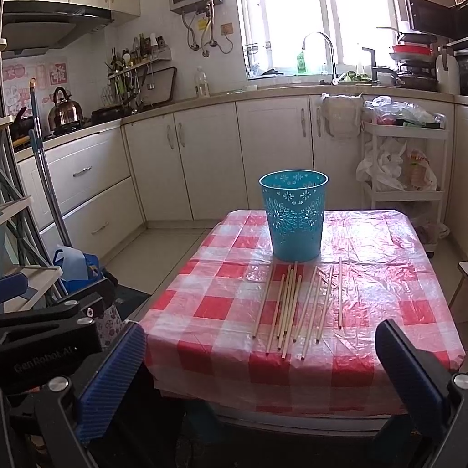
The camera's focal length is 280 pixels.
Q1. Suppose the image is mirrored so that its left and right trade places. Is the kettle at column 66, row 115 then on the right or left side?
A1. right

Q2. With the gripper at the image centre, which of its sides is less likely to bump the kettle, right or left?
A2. right

